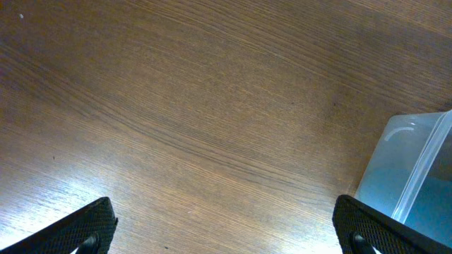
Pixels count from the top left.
fingers to the container near (405, 185) how far
20.4 cm.
